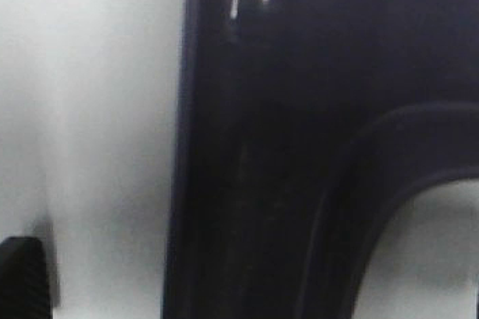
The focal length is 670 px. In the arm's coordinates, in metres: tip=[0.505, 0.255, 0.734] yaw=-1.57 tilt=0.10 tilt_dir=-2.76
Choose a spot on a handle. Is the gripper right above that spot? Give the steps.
Handle: pixel (251, 283)
Where the gripper would land: (260, 275)
Gap right in the image ~ -0.001 m
Gap up in the image ~ -0.002 m
Image right, in the arm's axes = (cos(yaw), sin(yaw)) = (cos(-1.57), sin(-1.57)) = (0.001, -1.000)
Image up, in the arm's axes = (-sin(yaw), cos(yaw)) = (1.000, 0.001)
Move = gap right * image right + gap up * image up = -0.001 * (0.001, -1.000) + (-0.002) * (1.000, 0.001) = (-0.002, 0.001) m
New position = tip + move = (0.505, 0.255) + (-0.002, 0.001) = (0.503, 0.256) m
Distance to move = sqrt((-0.002)**2 + 0.001**2) = 0.002 m
Lined up (within 0.02 m)? 0.002 < 0.02, so yes
